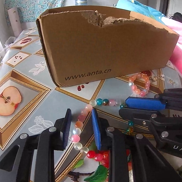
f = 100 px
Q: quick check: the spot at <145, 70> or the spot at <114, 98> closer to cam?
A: the spot at <114, 98>
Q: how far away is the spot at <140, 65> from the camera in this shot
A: approx. 180 mm
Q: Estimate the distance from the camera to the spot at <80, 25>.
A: approx. 84 mm
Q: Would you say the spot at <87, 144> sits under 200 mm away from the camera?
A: yep
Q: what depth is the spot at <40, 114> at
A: approx. 124 mm
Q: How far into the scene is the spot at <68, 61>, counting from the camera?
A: approx. 118 mm
